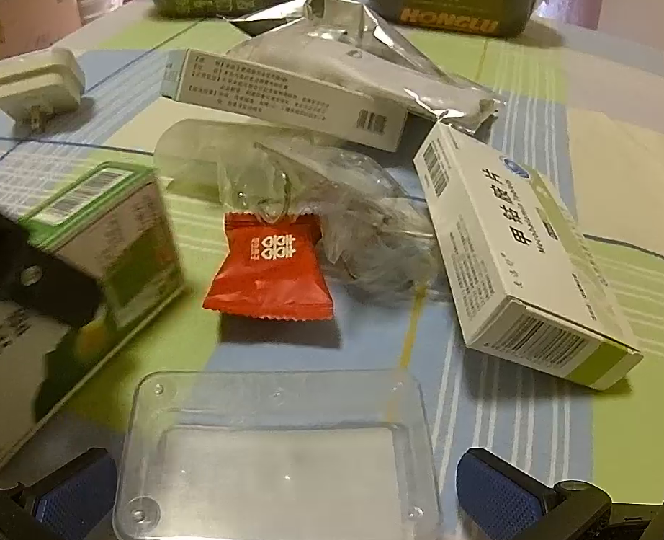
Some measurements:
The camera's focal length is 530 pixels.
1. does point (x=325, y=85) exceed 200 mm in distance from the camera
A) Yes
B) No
A) Yes
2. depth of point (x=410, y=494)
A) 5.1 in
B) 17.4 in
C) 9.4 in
A) 5.1 in
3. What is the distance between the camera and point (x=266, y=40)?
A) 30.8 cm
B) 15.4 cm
A) 30.8 cm
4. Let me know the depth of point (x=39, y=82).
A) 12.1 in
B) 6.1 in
A) 12.1 in
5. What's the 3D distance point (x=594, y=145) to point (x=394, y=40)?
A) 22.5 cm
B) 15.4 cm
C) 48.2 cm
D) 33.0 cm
B) 15.4 cm
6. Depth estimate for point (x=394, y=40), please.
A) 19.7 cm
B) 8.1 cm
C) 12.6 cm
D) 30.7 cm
D) 30.7 cm
